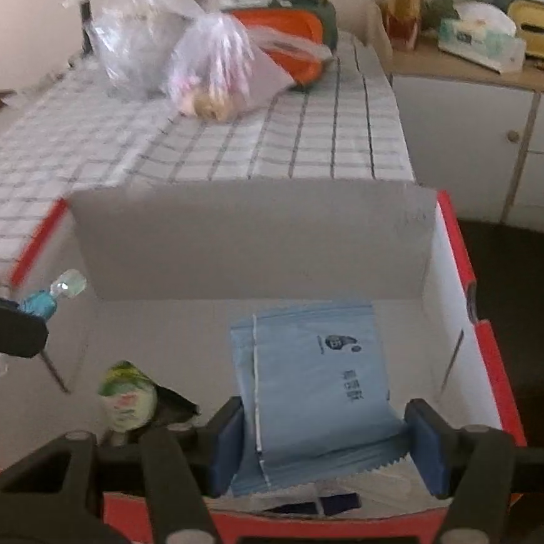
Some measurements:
For a two-finger grasp, how wide is the blue pouch, in meters? No need to be exact. Answer in JSON.

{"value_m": 0.04}

